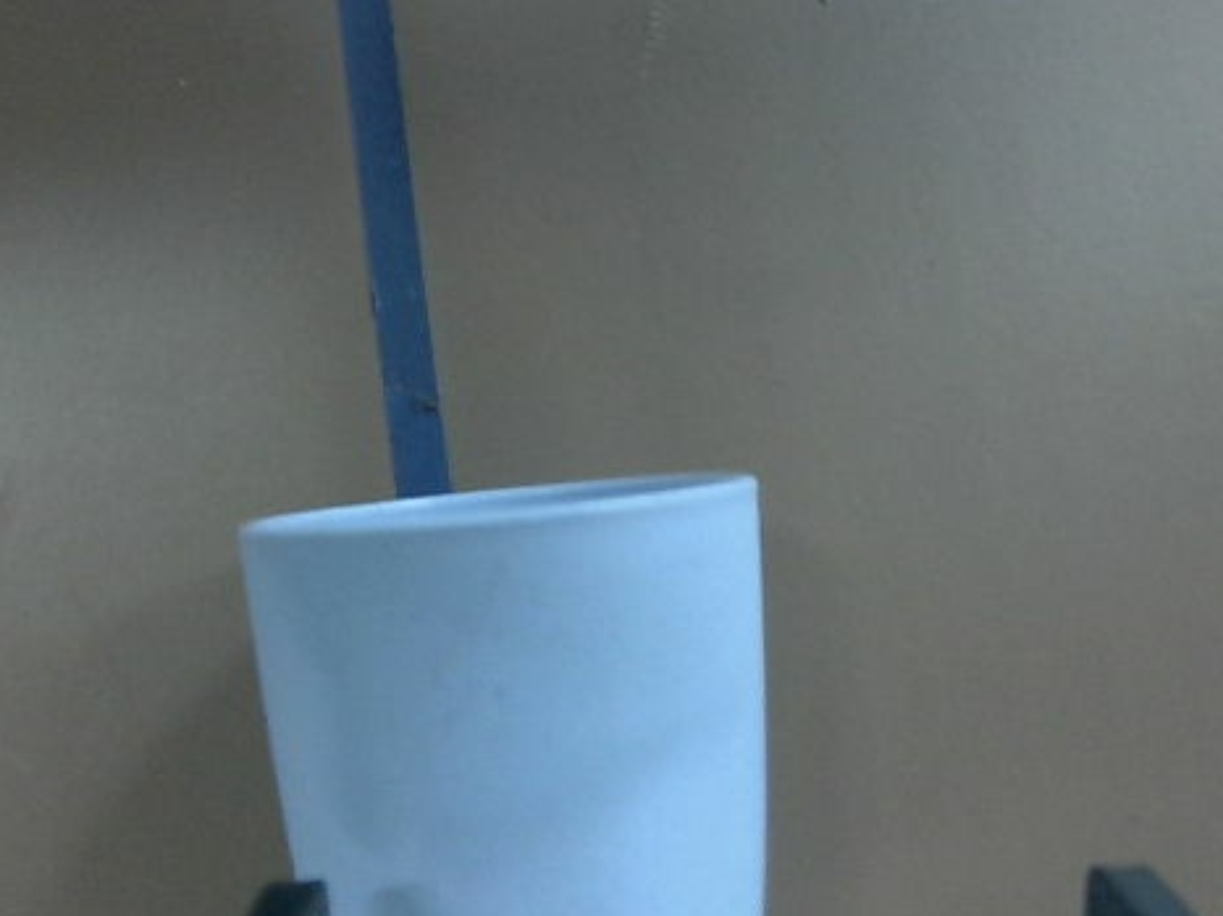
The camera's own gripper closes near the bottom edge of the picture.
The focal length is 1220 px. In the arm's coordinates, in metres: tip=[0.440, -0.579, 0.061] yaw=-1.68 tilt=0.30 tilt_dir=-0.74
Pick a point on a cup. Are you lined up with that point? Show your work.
Cup: pixel (513, 675)
Where the gripper would land: (696, 898)
Error right in the image ≈ -0.025 m
Error up in the image ≈ 0.030 m
Image right, in the arm's axes = (cos(yaw), sin(yaw)) = (cos(-1.68), sin(-1.68)) = (-0.109, -0.994)
Image up, in the arm's axes = (-sin(yaw), cos(yaw)) = (0.994, -0.109)
Move = error right * image right + error up * image up = -0.025 * (-0.109, -0.994) + 0.030 * (0.994, -0.109) = (0.033, 0.022) m
Target = tip + move = (0.440, -0.579) + (0.033, 0.022) = (0.473, -0.557) m
Distance to move = sqrt(0.033^2 + 0.022^2) = 0.040 m
Lined up (within 0.02 m)? 0.040 >= 0.02, so no
